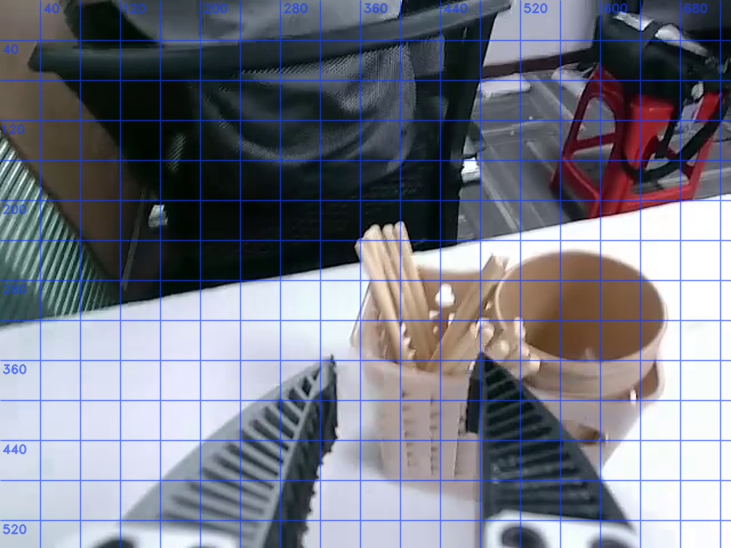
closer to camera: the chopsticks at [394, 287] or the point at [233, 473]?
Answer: The point at [233, 473], by the look of it.
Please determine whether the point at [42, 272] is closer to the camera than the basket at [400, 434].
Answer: Nope.
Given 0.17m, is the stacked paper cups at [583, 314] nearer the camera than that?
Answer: Nope.
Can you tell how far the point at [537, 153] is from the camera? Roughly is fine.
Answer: It's about 1.95m away.
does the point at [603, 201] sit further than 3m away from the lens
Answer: Nope.
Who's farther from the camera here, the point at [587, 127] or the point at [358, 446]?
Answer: It would be the point at [587, 127].
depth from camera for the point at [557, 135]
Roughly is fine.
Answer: About 2.02m from the camera.
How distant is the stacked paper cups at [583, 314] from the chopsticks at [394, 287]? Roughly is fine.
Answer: Looks like 0.10m.
